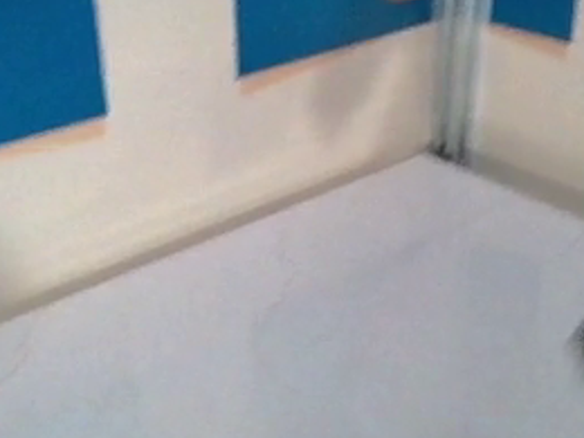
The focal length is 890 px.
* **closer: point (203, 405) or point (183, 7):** point (203, 405)
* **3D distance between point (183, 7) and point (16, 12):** 13.7 cm
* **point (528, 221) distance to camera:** 78.7 cm
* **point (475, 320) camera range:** 65.5 cm
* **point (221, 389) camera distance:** 58.9 cm
